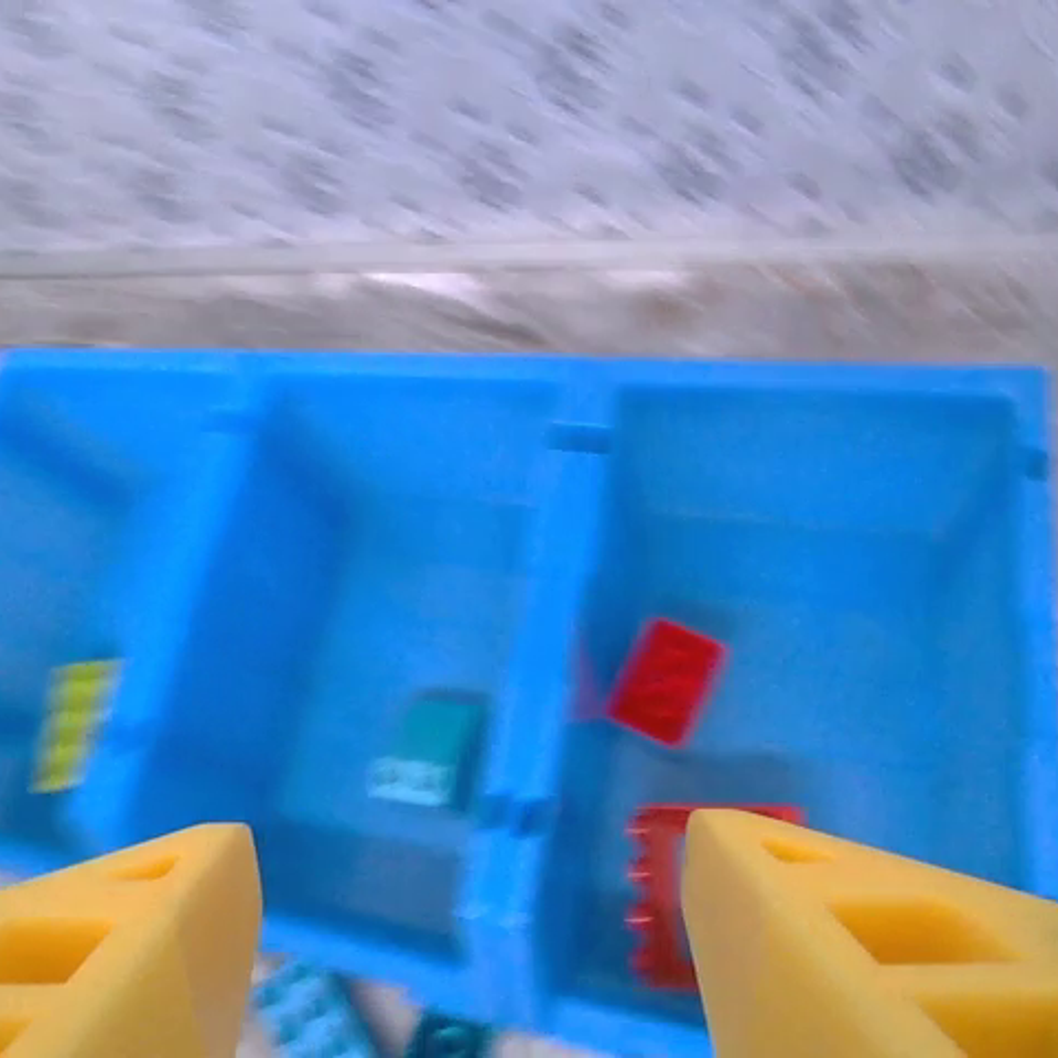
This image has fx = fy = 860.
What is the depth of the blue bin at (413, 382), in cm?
32.3
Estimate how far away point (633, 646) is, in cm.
38.8
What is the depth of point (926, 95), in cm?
39.5
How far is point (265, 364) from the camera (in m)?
0.38
